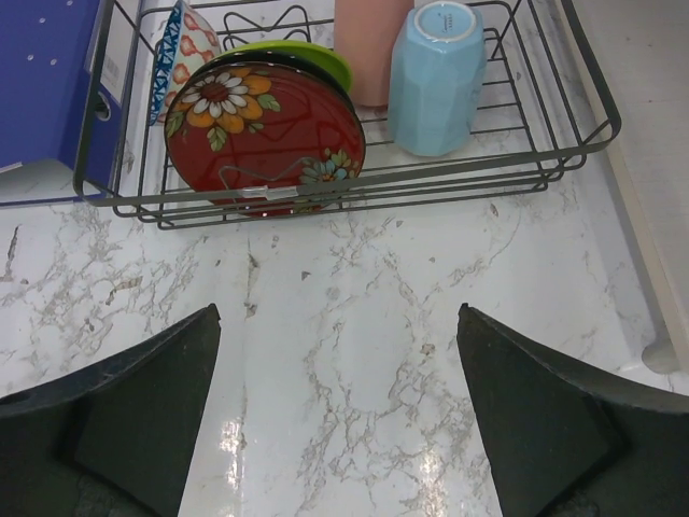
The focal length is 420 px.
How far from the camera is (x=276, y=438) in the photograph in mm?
340

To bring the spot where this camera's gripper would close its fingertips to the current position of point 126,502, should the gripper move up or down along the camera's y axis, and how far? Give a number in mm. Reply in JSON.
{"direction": "down", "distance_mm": 29}

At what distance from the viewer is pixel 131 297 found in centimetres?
39.2

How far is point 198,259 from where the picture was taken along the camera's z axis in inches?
15.86

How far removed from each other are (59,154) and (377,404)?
1.150 ft

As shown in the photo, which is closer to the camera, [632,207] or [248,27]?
[632,207]

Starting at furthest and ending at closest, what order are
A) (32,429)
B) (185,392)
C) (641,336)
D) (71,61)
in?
(71,61) → (641,336) → (185,392) → (32,429)

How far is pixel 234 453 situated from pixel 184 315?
0.129 metres

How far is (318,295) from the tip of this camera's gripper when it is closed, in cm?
23.5

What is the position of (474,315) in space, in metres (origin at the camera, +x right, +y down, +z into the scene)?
(0.041, 0.017, 0.132)

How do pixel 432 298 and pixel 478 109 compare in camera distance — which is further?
pixel 478 109

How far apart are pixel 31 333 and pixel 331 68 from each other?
36.1cm

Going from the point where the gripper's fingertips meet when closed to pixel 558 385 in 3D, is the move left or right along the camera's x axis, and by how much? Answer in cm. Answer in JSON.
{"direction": "right", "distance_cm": 4.4}

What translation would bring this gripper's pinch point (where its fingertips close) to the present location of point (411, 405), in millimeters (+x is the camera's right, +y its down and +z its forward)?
(58, 99, 195)

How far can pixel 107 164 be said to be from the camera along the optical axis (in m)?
0.429

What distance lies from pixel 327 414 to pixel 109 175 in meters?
0.326

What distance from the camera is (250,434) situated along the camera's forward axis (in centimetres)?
34.2

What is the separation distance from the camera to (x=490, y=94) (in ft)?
1.475

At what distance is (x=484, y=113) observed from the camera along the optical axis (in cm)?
44.2

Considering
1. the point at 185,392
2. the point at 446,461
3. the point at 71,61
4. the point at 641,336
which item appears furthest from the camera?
the point at 71,61

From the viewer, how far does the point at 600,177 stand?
1.348ft

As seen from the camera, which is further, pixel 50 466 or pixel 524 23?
pixel 524 23

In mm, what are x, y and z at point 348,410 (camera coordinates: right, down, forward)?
(5, 124, 345)

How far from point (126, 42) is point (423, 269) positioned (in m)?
0.429

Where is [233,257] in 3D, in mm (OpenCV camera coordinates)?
(-105, -2, 401)

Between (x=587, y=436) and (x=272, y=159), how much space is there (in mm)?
328

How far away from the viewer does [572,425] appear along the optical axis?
7.6 cm
